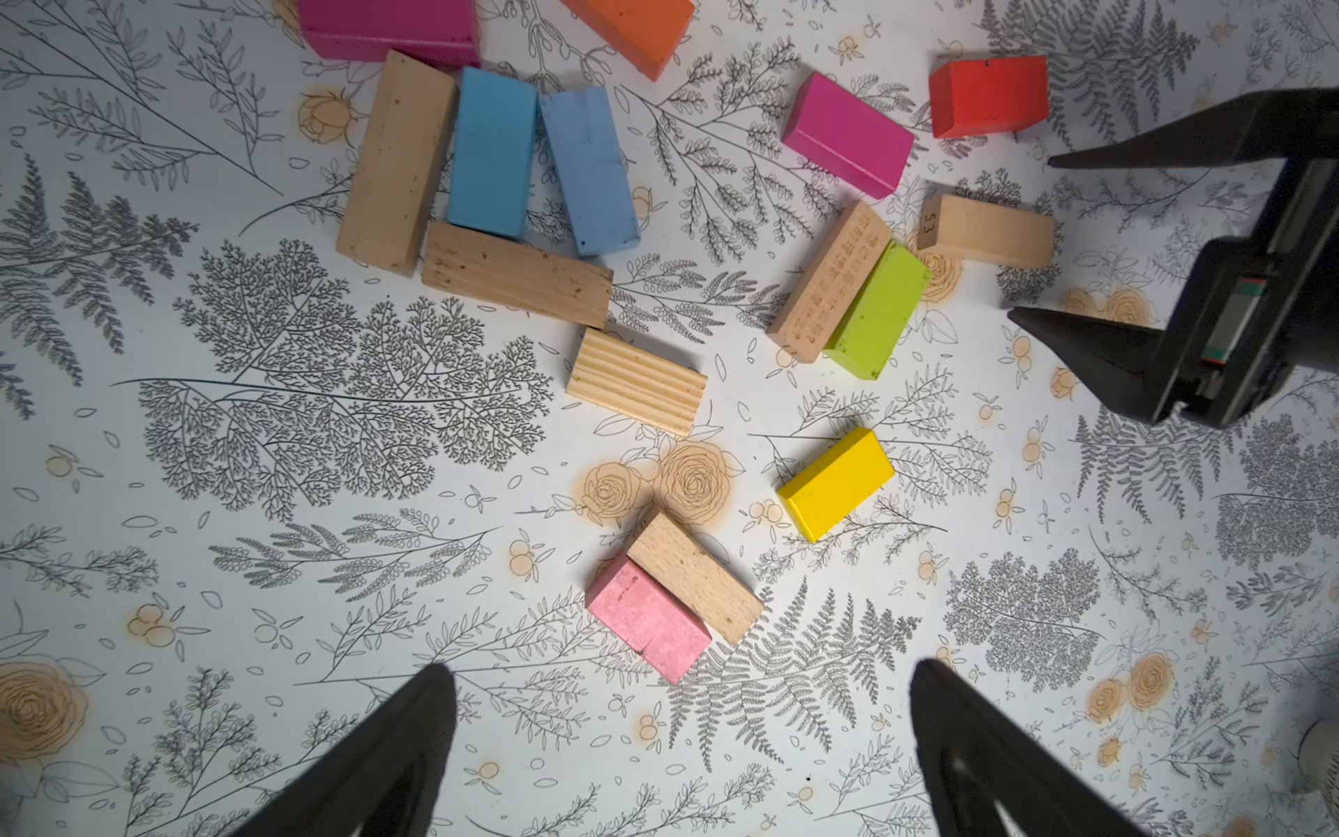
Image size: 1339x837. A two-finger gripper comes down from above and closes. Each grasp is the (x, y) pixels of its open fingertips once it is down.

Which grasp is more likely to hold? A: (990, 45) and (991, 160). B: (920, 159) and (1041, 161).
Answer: A

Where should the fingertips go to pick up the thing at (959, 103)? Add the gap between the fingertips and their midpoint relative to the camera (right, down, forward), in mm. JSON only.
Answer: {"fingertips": [[979, 47], [985, 158]], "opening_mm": 52, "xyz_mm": [162, -155, 249]}

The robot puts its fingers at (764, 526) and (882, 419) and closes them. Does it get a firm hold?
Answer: Yes

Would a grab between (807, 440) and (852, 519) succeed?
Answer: Yes

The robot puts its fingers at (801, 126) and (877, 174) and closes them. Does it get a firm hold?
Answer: No

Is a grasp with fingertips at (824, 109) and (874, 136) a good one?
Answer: No

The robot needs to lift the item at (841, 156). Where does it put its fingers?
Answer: [[824, 193], [861, 93]]

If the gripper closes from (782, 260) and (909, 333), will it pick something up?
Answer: Yes

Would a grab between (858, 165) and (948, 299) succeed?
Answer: No

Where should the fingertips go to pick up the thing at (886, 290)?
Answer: [[789, 253], [899, 352]]

